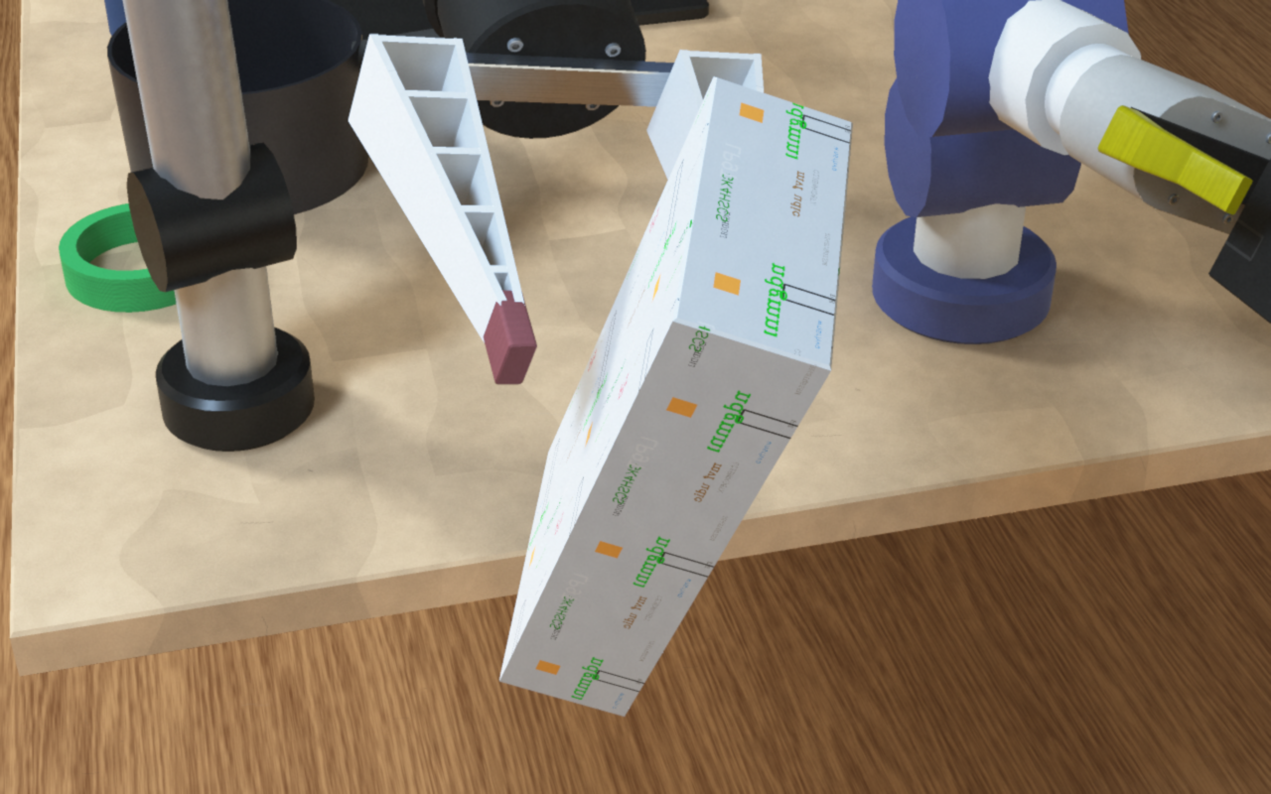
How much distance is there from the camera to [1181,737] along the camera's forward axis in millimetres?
1725

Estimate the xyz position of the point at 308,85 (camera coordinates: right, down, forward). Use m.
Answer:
(-0.213, -0.203, 1.218)

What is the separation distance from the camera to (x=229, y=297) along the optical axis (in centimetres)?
100.8

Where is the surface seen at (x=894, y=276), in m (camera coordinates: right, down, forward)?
(0.158, -0.074, 1.143)

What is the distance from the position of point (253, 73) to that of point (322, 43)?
0.06 meters

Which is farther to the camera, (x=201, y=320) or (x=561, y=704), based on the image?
(x=561, y=704)

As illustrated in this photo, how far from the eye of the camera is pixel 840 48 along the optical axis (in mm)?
1483

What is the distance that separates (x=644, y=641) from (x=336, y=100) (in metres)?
0.78

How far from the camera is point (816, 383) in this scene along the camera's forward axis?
0.45 meters

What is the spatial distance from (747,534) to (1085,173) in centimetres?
46.3

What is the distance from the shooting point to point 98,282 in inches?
45.41

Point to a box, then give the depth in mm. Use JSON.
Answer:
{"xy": [684, 395], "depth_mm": 463}

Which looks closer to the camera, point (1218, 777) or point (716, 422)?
point (716, 422)

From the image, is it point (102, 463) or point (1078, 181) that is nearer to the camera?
point (102, 463)

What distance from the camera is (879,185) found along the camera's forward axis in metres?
1.30

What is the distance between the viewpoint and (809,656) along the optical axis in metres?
1.81

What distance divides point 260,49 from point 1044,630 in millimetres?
961

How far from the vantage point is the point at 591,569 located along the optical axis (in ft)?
1.71
